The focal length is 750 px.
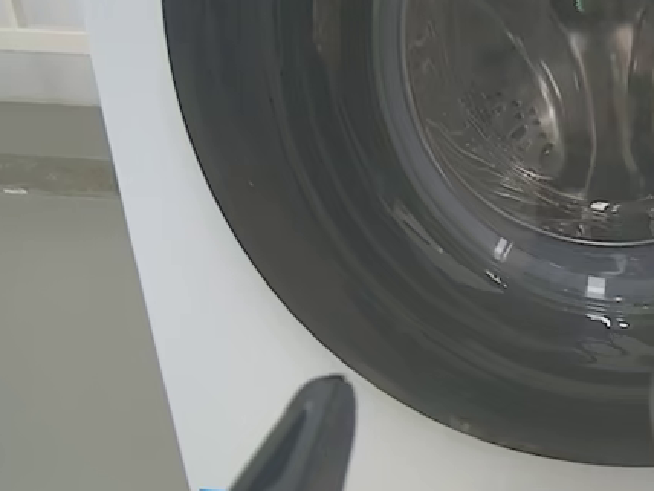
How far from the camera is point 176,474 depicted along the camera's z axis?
2.547ft

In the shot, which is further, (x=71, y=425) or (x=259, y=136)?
(x=71, y=425)

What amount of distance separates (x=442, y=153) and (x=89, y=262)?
2.701 ft

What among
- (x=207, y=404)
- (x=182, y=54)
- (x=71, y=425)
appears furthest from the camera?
(x=71, y=425)

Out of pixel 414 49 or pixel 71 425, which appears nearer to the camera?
pixel 414 49

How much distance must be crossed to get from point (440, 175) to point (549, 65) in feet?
0.29

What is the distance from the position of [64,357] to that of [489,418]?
64.1 centimetres

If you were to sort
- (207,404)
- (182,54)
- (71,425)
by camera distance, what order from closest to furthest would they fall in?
(182,54), (207,404), (71,425)

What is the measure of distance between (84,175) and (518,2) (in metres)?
1.05

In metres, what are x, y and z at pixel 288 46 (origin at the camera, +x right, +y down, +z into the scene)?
(-0.018, -0.096, 0.385)

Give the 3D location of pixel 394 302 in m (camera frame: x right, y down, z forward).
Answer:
(0.038, 0.032, 0.443)

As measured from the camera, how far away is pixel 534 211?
1.492ft

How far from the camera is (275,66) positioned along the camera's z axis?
0.39m

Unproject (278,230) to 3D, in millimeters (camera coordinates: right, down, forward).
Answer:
(-24, -8, 427)

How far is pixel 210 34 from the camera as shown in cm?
37.6

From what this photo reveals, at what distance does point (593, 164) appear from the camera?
0.44 m

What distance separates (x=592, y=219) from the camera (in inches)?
17.84

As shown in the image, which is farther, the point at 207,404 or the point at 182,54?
the point at 207,404

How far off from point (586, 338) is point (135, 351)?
64.6cm

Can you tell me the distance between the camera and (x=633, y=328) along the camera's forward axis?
43.4cm

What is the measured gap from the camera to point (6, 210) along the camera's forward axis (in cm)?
132.2

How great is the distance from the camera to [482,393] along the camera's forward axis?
452 millimetres

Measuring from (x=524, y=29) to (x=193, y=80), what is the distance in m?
0.17
